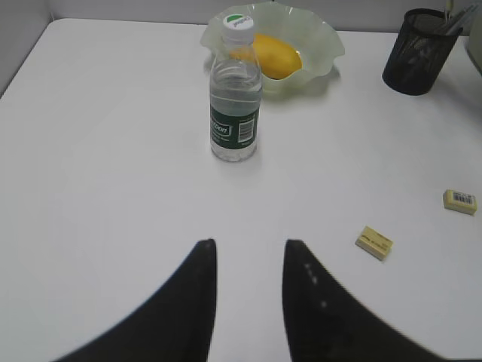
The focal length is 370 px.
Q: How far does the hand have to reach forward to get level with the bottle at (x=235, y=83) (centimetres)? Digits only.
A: 29
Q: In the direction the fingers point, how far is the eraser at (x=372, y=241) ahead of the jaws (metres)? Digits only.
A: 0.24
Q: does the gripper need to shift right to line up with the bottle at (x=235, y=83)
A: Nope.
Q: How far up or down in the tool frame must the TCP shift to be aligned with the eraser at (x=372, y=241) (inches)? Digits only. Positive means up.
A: -5
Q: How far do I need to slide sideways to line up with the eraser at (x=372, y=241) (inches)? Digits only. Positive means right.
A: +5
